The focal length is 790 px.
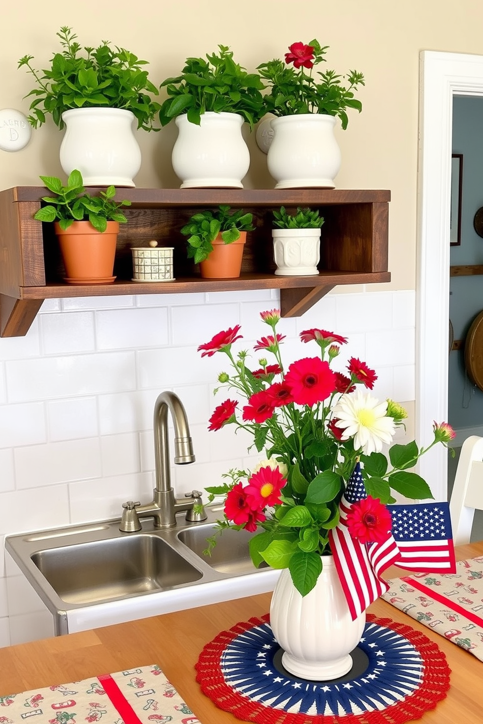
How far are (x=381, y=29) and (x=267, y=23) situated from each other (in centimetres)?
35

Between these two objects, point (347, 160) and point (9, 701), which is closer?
point (9, 701)

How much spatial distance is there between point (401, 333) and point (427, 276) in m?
0.18

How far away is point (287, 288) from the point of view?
200 cm

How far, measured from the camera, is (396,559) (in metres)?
1.10

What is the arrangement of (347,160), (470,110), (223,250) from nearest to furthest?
(223,250)
(347,160)
(470,110)

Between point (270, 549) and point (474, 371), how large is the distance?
4.45m

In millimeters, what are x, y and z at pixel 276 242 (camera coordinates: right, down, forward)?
(84, -289, 1903)

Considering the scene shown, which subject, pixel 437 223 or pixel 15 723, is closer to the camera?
pixel 15 723

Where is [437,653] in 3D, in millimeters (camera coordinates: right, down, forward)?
(304, 452, 1223)

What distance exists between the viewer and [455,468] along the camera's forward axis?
15.5 feet

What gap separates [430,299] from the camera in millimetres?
2359

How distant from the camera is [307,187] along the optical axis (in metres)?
1.87

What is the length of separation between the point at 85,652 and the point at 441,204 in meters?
1.64

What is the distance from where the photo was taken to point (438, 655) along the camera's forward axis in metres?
1.22

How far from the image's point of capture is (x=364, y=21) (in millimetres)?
2155

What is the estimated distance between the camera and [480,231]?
5.25m

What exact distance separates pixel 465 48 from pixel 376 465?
5.53ft

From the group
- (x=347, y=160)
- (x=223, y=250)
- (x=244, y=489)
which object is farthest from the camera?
(x=347, y=160)

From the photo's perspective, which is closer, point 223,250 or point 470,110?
point 223,250

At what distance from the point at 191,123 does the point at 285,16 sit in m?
0.52

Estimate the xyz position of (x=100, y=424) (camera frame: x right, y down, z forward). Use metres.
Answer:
(-0.36, 0.16, 2.01)

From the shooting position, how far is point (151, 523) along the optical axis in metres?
2.04
